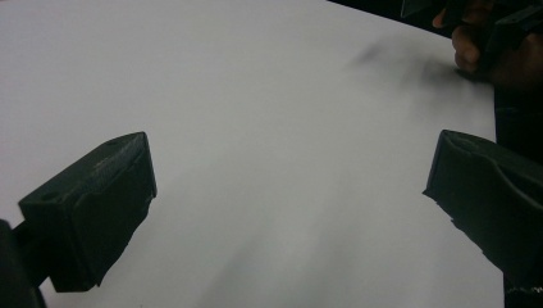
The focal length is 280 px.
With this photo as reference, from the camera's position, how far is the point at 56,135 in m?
0.17

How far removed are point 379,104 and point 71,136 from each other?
0.25m

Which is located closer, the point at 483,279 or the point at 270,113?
the point at 483,279

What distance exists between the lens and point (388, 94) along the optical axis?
284mm

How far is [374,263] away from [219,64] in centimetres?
22.3

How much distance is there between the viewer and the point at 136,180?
0.258ft

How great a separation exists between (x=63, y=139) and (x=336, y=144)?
7.24 inches

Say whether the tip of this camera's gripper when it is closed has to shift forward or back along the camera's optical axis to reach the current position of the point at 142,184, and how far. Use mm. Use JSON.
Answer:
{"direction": "back", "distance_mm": 26}

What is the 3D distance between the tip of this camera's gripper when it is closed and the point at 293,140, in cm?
10.0

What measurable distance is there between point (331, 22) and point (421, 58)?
0.14m

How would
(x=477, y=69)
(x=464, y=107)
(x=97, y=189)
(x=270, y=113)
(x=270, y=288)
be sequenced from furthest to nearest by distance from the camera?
(x=477, y=69), (x=464, y=107), (x=270, y=113), (x=270, y=288), (x=97, y=189)

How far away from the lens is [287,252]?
5.53 inches

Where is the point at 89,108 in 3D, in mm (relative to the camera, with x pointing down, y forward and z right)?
(-33, 198, -131)

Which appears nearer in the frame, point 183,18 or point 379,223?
point 379,223

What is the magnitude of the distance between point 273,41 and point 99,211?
31.8 cm

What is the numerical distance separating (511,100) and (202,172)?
36.3 centimetres

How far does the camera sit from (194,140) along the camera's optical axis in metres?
0.19

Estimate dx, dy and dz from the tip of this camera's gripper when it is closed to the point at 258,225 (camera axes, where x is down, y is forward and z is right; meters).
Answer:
(0.043, 0.042, -0.012)

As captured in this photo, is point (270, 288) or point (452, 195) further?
point (270, 288)

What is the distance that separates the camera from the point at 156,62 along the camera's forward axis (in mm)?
261

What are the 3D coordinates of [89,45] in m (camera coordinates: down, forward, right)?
(-0.105, 0.266, -0.177)

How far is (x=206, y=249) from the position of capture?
5.32 inches

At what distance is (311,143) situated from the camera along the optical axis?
0.21 meters

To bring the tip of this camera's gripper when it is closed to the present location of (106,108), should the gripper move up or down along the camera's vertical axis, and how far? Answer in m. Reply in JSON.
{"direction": "up", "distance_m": 0.029}

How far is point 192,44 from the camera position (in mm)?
303

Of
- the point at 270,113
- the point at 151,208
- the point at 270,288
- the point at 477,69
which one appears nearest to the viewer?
the point at 270,288

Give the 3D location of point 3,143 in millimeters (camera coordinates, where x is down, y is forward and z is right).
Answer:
(-7, 163, -159)
